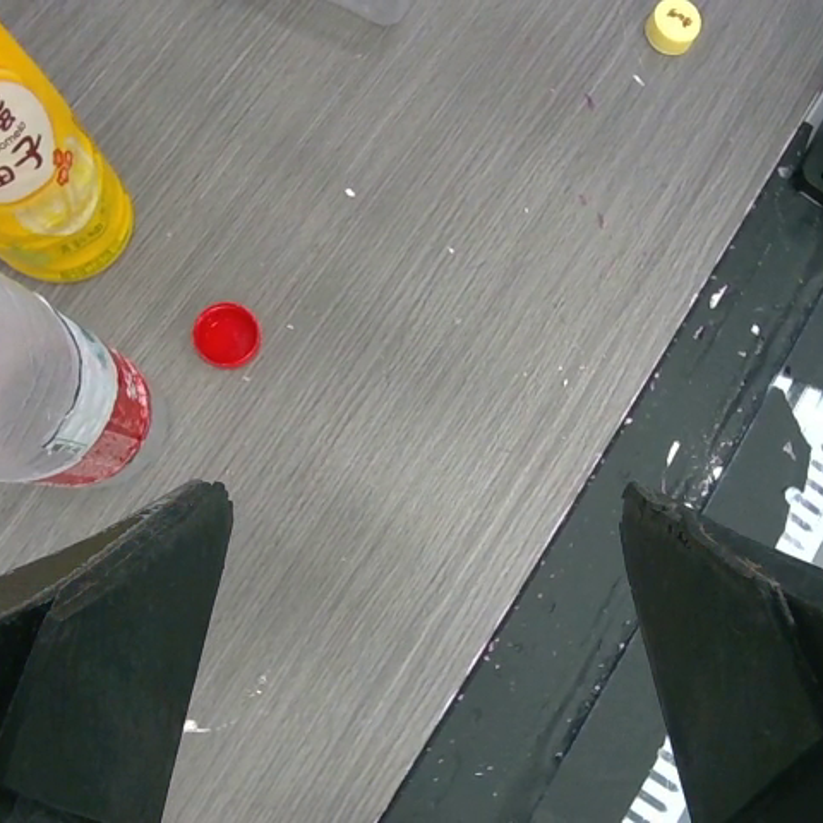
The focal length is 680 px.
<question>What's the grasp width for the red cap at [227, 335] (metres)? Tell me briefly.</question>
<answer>The red cap at [227, 335] is approximately 0.033 m in width.</answer>
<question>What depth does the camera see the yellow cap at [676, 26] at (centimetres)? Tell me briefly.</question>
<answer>From where the picture was taken, the yellow cap at [676, 26] is about 39.0 cm away.</answer>
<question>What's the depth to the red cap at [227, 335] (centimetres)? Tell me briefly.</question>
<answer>The red cap at [227, 335] has a depth from the camera of 33.5 cm.</answer>
